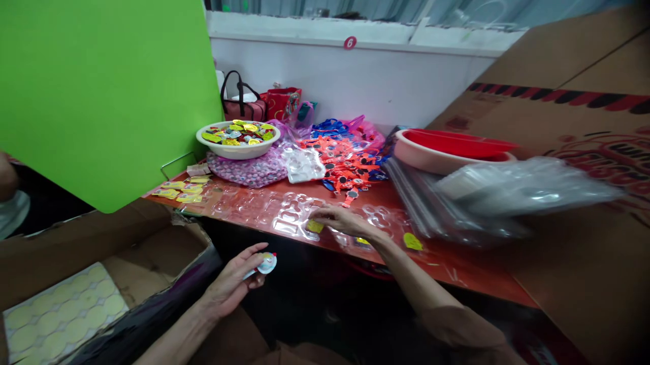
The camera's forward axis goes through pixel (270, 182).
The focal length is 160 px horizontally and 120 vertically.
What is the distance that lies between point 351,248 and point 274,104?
777mm

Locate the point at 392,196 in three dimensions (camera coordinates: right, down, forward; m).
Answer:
(0.442, 0.068, 0.577)

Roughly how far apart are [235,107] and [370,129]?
646 mm

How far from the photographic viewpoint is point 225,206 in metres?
0.457

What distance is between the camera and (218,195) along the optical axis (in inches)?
19.16

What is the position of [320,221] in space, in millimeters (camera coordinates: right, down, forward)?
(122, 125, 386)

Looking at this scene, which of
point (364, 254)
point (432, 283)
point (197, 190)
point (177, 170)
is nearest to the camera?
point (432, 283)

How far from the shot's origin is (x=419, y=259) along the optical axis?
1.265 feet

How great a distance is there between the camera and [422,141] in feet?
1.641

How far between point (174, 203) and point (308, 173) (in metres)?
0.442

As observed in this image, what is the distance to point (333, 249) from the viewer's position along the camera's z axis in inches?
15.43

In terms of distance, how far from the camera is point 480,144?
45.2 centimetres

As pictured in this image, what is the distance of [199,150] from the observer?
0.600 meters

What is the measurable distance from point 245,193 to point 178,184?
0.223 m

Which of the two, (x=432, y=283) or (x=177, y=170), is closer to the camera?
(x=432, y=283)

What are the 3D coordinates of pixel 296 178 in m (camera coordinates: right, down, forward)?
(0.091, -0.020, 0.555)

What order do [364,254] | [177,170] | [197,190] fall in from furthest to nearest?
1. [177,170]
2. [197,190]
3. [364,254]

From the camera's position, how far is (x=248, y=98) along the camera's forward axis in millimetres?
682

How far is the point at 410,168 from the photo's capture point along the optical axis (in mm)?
573

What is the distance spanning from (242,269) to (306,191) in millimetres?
373

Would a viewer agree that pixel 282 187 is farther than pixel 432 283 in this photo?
Yes

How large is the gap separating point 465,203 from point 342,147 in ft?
1.332

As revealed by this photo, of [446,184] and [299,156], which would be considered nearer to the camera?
[446,184]
